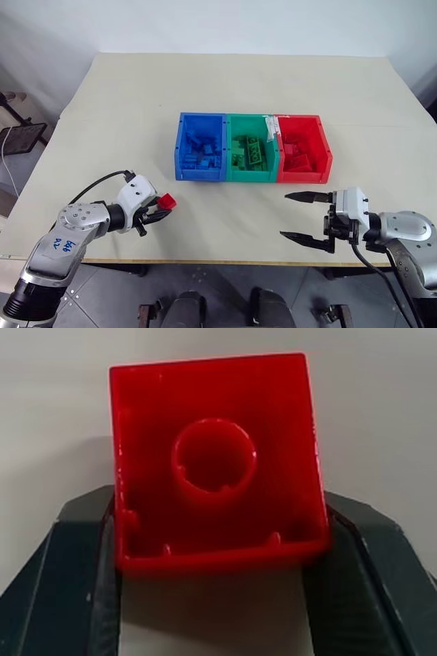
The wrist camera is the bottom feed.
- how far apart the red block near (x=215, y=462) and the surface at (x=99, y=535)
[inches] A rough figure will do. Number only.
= 1
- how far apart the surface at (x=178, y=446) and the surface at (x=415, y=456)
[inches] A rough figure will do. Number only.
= 2
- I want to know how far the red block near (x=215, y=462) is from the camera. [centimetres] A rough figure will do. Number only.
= 9
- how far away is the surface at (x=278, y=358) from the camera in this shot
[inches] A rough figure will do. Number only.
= 4
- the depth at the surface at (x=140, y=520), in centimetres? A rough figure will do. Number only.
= 9
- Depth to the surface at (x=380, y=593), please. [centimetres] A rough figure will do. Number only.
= 7
